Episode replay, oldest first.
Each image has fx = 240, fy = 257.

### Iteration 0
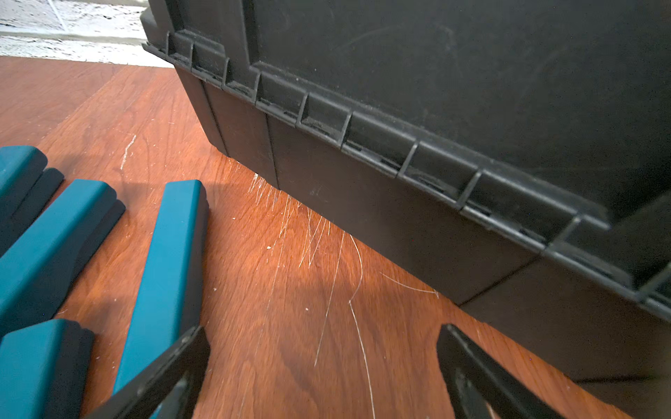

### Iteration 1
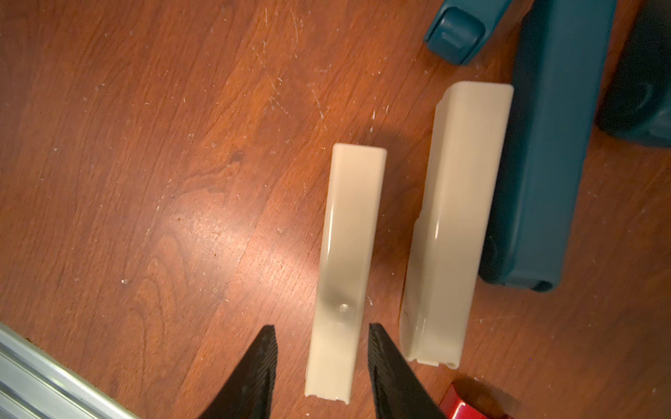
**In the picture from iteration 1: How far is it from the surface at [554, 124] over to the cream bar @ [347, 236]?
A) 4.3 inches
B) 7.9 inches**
A

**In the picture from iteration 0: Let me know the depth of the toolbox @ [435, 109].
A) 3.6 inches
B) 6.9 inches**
A

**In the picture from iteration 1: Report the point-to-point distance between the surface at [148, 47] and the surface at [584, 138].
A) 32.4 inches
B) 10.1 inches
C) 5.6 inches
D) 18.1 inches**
B

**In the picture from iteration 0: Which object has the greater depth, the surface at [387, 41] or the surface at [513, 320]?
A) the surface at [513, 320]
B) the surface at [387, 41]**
A

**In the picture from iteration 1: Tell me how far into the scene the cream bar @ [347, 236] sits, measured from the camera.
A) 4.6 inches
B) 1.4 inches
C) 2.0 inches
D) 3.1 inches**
A

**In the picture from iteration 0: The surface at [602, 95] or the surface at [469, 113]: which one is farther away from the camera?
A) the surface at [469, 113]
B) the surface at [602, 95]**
A

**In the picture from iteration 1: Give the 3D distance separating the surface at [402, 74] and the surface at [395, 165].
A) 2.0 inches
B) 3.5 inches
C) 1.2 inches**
A

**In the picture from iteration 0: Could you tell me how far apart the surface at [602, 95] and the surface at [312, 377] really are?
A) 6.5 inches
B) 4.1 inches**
A

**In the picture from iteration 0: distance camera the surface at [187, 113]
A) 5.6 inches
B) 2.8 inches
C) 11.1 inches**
C

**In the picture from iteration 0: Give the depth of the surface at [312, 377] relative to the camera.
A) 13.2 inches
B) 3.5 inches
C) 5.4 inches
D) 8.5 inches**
C

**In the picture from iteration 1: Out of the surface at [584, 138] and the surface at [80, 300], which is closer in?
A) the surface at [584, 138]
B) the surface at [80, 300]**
A

